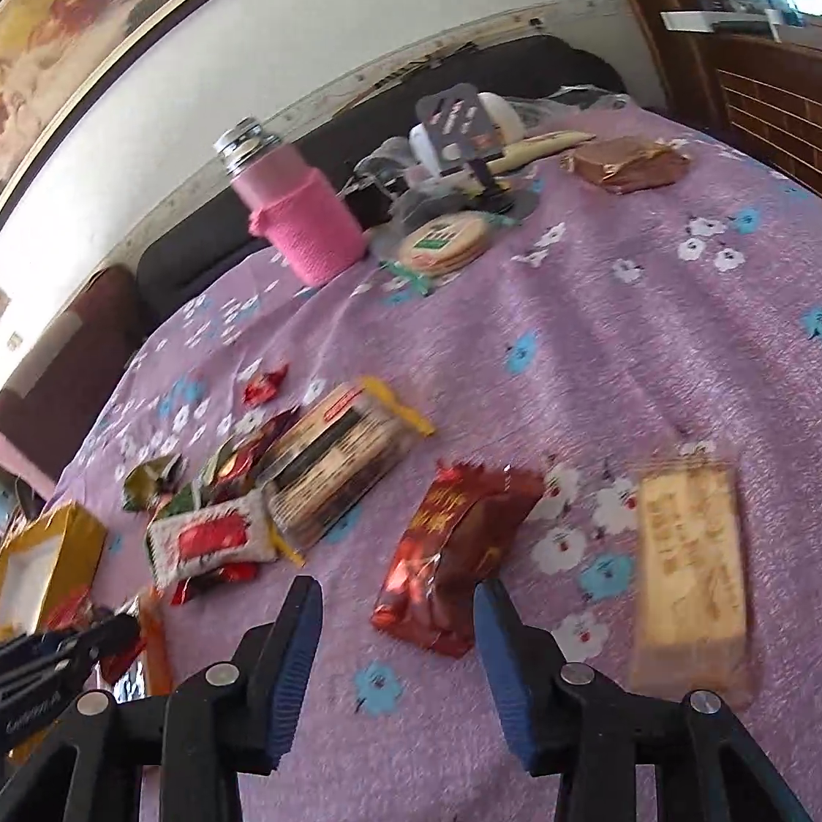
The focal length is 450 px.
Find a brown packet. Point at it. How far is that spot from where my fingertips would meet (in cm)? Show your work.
Where the fingertips would meet: at (397, 597), depth ≈ 12.9 cm
Brown packet: at (455, 543), depth ≈ 14.8 cm
Forward = object depth - fingertip depth = 14.8 - 12.9 = 1.9 cm
Right of the fingertips ≈ 2.0 cm
Down from the fingertips ≈ -1.3 cm
Straight-line distance = √(forward² + right² + down²) = √(1.9² + 2.0² + (-1.3)²) = 3.0 cm
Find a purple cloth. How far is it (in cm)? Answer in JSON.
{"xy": [716, 308], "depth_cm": 17.2}
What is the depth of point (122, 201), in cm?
139.6
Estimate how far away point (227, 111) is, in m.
1.169
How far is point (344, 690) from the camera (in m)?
0.169
